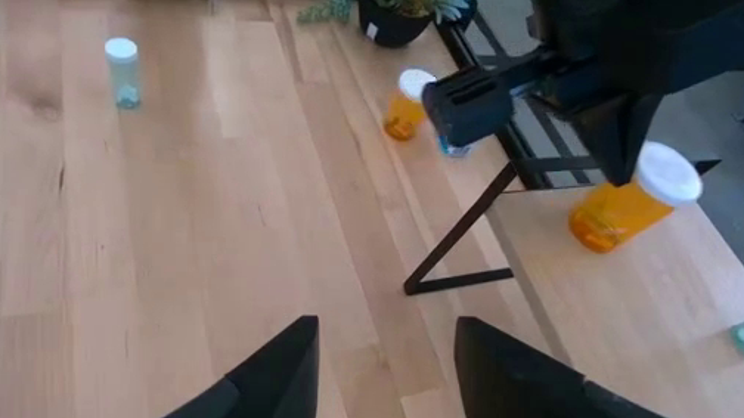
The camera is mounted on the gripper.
Prompt: From the tips of the fingers, how far forward along the approach axis is the orange bottle at column 617, row 210?
Response: ~7.9 inches

Prompt: Teleop question: on the wrist feed, do I drive up or down to aim at the small white bottle at column 120, row 46?
Response: up

Prompt: Please state the horizontal and vertical adjustment that aligns the gripper's axis with the white cap at column 667, row 176.
Response: right: 7.2 inches, up: 0.1 inches

